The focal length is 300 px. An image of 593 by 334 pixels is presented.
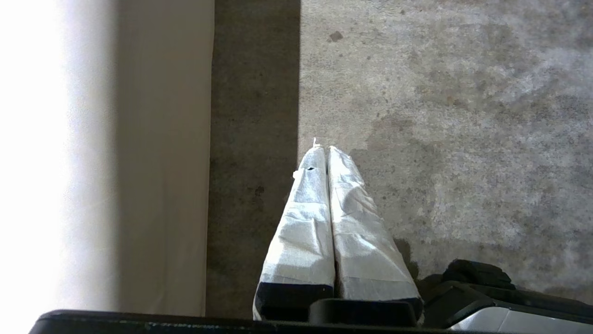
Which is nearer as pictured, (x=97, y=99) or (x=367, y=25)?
(x=97, y=99)

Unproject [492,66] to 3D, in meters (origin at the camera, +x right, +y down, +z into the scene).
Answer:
(0.385, -0.212, 0.584)

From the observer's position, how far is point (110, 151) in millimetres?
160

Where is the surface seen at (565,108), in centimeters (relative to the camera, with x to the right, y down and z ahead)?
(53.0, -13.0, 58.7)

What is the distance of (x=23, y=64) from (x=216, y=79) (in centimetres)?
45.0

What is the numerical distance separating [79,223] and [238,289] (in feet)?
1.538

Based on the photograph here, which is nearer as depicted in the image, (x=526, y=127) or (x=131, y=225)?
(x=131, y=225)

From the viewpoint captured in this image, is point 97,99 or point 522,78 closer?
point 97,99

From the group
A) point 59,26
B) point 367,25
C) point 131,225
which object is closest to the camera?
point 59,26

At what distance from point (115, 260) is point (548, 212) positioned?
0.733 metres

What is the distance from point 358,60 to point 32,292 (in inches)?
22.50

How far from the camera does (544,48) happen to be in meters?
0.585

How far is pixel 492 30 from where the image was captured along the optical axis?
584 millimetres

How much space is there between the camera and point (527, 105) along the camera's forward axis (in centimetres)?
58.6

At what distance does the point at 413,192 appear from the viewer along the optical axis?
23.01 inches

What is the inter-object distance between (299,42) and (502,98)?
1.361 ft

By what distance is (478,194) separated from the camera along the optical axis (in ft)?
1.923

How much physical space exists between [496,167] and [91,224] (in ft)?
2.170

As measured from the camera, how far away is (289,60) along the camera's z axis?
57.7cm

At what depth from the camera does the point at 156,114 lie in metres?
0.211

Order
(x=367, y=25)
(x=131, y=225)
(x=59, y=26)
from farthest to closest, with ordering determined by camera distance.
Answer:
1. (x=367, y=25)
2. (x=131, y=225)
3. (x=59, y=26)

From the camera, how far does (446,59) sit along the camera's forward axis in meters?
0.583

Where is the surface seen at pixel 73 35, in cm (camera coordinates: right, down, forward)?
(-11.1, -6.9, 14.8)
